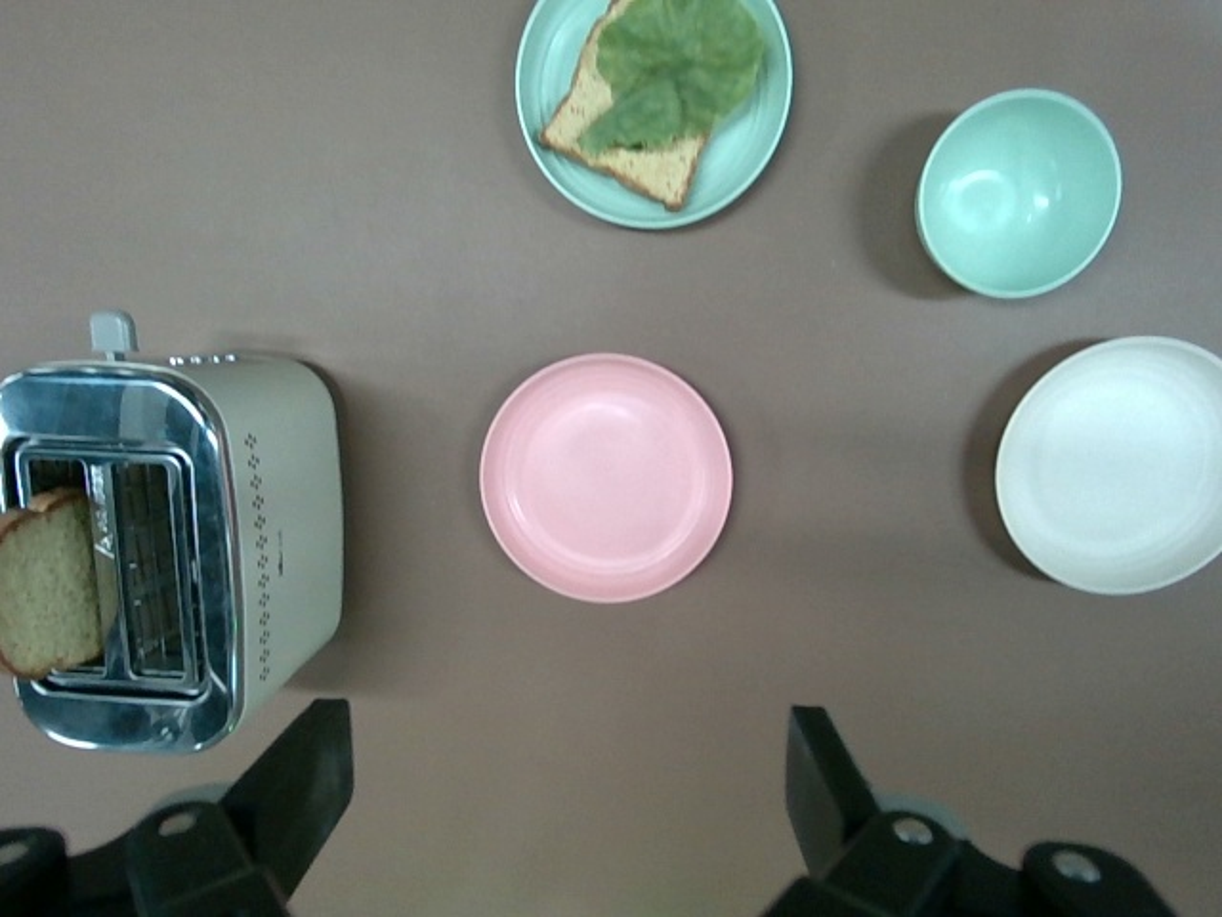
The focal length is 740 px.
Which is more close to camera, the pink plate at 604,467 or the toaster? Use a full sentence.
In the depth comparison of the pink plate at 604,467 and the toaster, the closer one is the toaster.
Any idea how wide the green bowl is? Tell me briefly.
For the green bowl, the width is 134 mm.
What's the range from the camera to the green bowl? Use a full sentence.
The range from the camera to the green bowl is 536 mm.
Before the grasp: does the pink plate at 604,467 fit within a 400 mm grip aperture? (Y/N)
Y
